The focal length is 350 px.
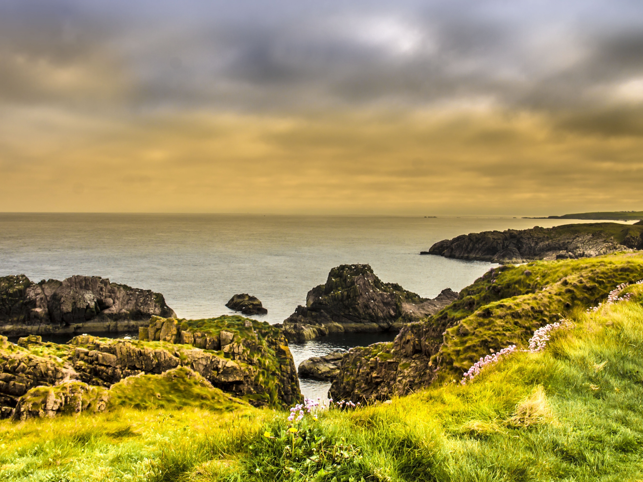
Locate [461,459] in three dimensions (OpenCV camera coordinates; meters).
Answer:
(2.12, 3.34, 5.38)

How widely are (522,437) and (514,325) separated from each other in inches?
570

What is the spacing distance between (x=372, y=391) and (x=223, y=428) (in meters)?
28.6

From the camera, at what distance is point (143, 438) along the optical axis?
8.81 m

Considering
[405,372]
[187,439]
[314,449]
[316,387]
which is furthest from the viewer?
[316,387]

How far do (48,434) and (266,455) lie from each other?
25.3 ft

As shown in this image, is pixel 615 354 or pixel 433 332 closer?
pixel 615 354

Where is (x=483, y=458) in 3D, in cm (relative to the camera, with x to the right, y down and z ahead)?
(250, 340, 550)

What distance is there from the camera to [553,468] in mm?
5344

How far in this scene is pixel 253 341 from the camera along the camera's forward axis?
1546 inches

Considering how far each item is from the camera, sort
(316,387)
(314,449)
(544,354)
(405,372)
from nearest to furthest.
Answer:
(314,449), (544,354), (405,372), (316,387)

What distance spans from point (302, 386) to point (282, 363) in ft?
29.6

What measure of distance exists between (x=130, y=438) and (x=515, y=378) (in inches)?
379

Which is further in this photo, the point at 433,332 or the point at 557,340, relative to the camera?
the point at 433,332

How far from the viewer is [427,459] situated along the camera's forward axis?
210 inches

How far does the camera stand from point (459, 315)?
101ft

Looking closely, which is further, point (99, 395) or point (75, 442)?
point (99, 395)

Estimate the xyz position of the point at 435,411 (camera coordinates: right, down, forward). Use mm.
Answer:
(2313, 3514, 7228)

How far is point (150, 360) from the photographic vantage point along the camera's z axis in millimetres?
26341

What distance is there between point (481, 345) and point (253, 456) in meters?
15.9

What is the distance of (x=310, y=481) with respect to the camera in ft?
14.8

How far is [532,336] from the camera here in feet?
56.9

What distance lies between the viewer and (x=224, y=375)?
30150 millimetres
